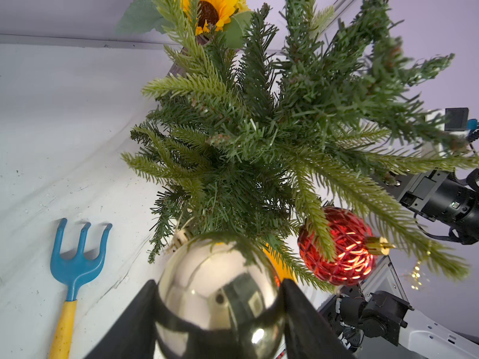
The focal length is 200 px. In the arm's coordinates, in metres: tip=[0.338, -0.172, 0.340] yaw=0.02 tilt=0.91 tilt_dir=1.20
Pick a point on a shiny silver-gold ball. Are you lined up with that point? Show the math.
Shiny silver-gold ball: pixel (213, 267)
Where the gripper would land, going straight down: (222, 291)
Error right in the image ≈ -0.016 m
Error up in the image ≈ 0.011 m
Image right, in the arm's axes = (cos(yaw), sin(yaw)) = (cos(0.02), sin(0.02)) = (1.000, 0.020)
Image up, in the arm's axes = (-sin(yaw), cos(yaw)) = (-0.020, 1.000)
Move = error right · image right + error up · image up = -0.016 · (1.000, 0.020) + 0.011 · (-0.020, 1.000) = (-0.016, 0.011) m
Target = tip + move = (0.338, -0.172) + (-0.016, 0.011) = (0.322, -0.161) m
Length of the move = √((-0.016)² + 0.011²) = 0.019 m
Lined up (within 0.02 m)? 0.019 < 0.02, so yes
